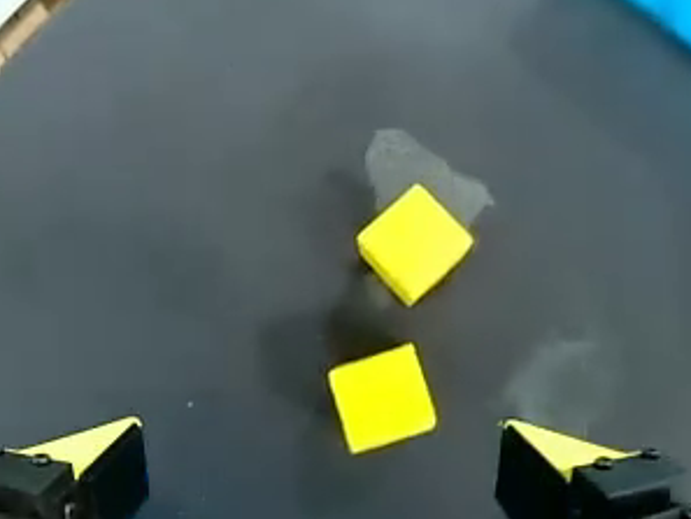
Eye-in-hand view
the yellow cube at (382, 396) depth value = 160 mm
the yellow cube at (382, 396) width, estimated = 32 mm
